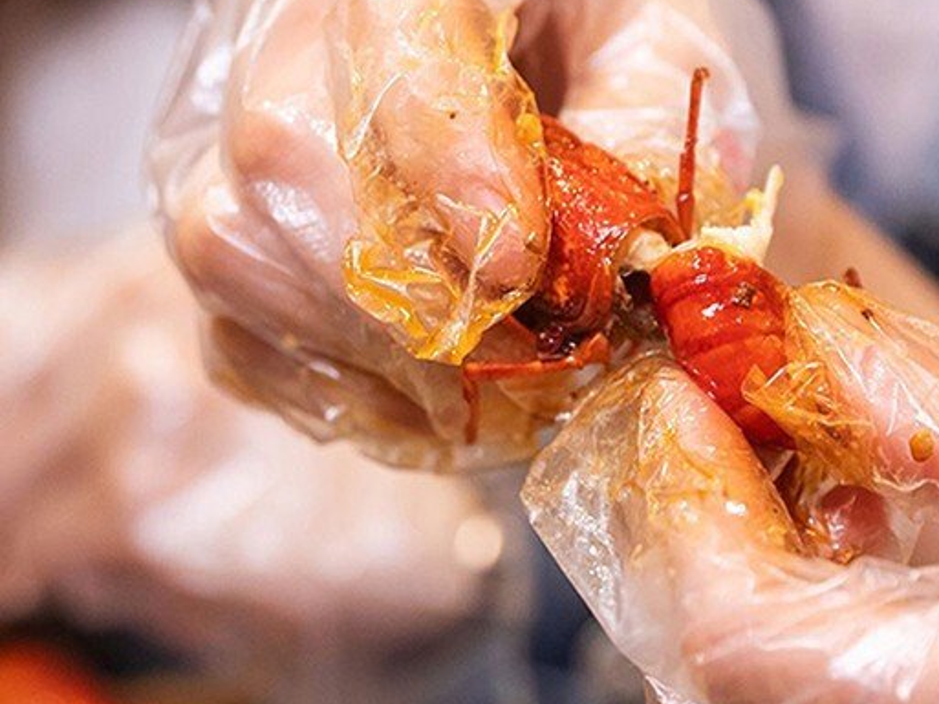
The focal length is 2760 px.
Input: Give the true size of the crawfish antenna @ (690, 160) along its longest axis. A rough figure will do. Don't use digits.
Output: One inch.
